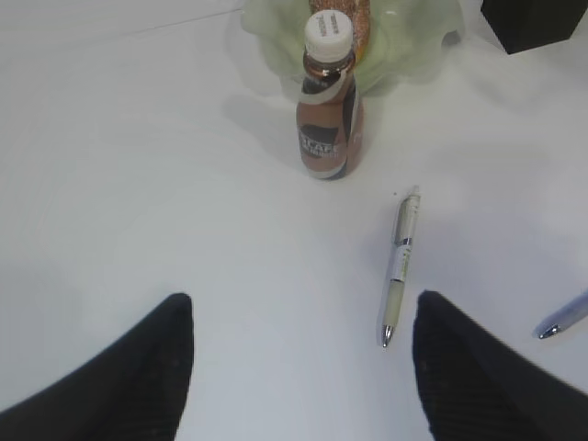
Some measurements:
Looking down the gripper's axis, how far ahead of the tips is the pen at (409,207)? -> ~27.7 centimetres
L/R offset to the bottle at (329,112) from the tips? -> Right 2.3 centimetres
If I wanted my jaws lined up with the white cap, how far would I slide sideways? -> Right 1.9 centimetres
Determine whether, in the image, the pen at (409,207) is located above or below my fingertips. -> Above
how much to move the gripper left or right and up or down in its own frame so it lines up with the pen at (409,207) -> Right 9.9 centimetres; down 7.4 centimetres
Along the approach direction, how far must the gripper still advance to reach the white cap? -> ~21.7 centimetres
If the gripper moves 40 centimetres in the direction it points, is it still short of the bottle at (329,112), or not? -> No
